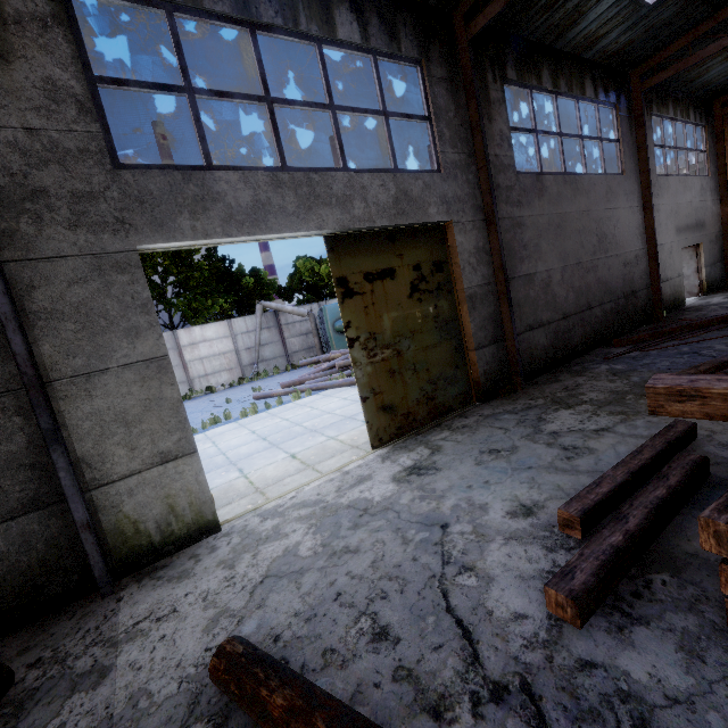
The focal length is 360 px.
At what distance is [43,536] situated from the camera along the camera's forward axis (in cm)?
404

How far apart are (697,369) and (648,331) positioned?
430cm

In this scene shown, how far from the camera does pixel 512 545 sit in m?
3.57

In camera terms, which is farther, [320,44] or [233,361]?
[233,361]

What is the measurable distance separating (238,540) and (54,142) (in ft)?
16.9

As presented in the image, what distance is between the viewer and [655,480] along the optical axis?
3.71 metres

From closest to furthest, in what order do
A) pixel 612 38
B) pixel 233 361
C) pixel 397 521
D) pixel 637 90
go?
pixel 397 521
pixel 612 38
pixel 637 90
pixel 233 361

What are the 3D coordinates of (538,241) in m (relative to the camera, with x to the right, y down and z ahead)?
(4.28, -3.00, 8.93)

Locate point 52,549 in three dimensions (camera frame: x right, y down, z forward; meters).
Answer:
(-3.49, 2.09, 4.09)

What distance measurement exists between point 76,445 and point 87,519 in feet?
2.74

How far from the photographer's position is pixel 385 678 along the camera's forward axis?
2568 millimetres

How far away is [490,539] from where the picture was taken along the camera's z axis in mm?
3711

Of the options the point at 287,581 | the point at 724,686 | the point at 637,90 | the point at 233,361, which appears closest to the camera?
the point at 724,686

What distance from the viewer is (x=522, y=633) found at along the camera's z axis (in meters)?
2.67

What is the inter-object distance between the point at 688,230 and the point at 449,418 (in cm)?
1422

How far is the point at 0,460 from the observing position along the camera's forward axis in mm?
3854

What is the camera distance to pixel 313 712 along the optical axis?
2.13m

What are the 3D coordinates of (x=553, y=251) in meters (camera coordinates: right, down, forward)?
(4.82, -2.85, 9.27)

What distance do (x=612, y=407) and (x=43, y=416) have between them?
8.01 metres

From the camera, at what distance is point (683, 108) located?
13742mm

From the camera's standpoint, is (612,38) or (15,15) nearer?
(15,15)

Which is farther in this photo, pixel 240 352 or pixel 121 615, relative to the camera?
pixel 240 352

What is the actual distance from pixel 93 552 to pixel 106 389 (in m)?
1.82
